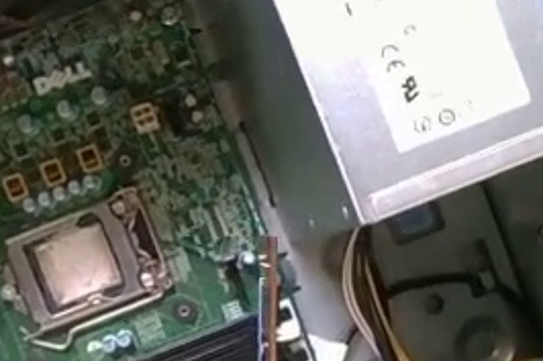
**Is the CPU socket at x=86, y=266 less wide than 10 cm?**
yes

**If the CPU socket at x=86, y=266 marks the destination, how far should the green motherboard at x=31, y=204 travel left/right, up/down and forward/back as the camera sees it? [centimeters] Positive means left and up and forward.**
(-2.5, -2.8, 0.4)

